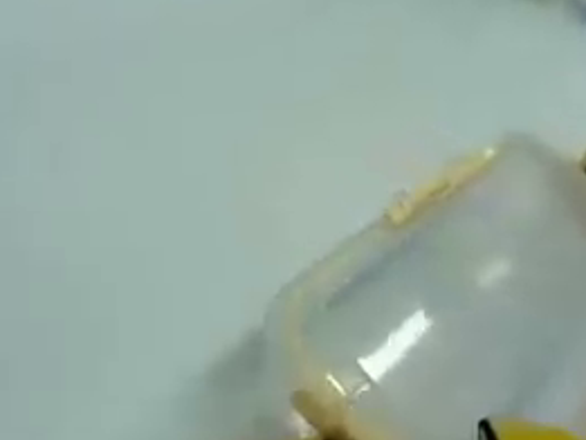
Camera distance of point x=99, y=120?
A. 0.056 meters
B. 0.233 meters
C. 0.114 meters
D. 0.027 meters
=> B
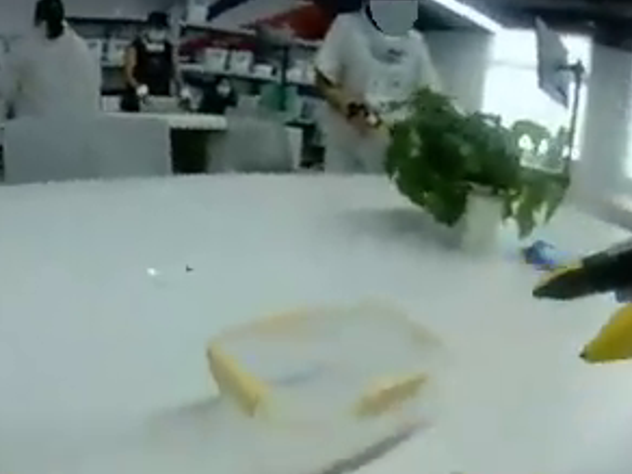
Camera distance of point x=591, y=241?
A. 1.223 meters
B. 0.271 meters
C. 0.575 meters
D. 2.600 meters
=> A
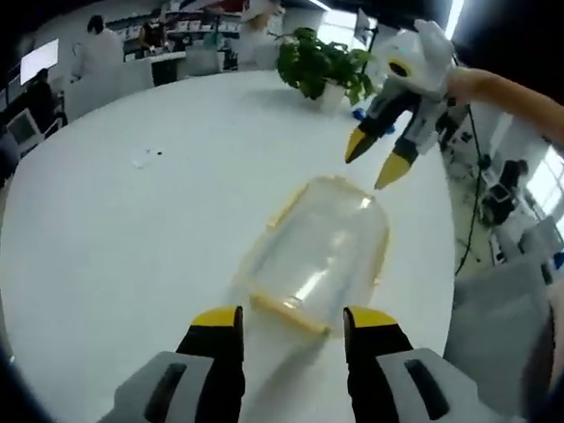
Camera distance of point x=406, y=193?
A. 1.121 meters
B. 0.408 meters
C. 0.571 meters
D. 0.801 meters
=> B
